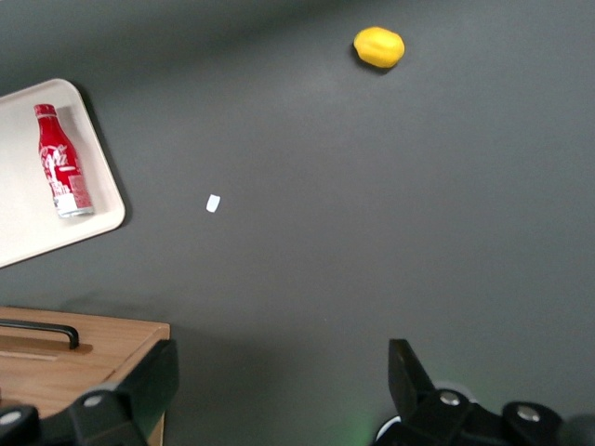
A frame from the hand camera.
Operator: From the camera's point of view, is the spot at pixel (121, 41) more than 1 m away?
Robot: No.
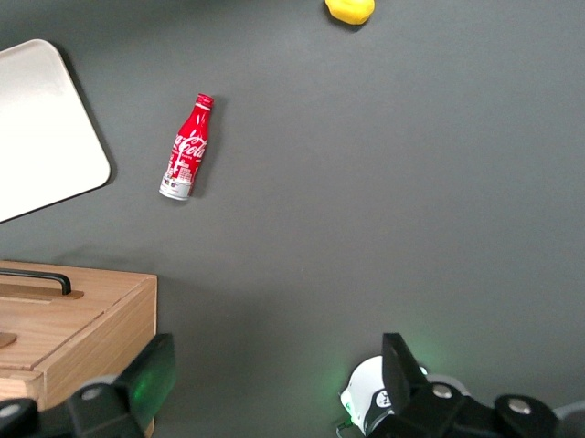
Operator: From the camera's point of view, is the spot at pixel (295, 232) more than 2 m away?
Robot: No.
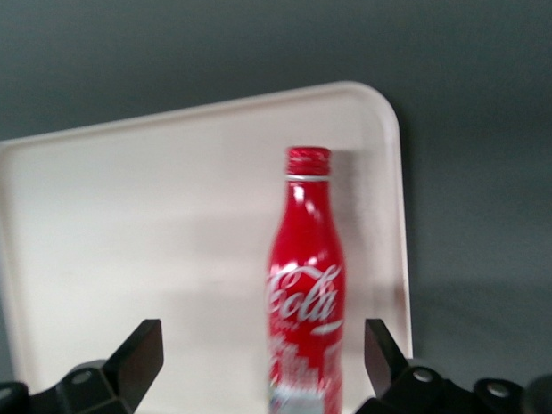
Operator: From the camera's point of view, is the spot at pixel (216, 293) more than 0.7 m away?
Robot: No.
